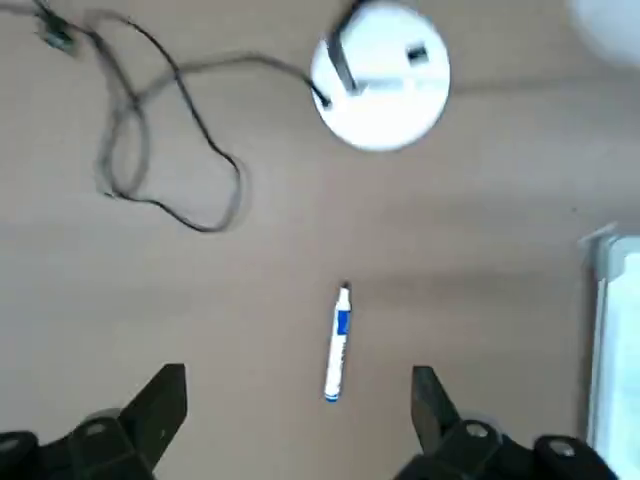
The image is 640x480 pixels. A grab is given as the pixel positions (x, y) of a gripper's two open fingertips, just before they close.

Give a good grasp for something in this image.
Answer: [[321, 341], [354, 346]]

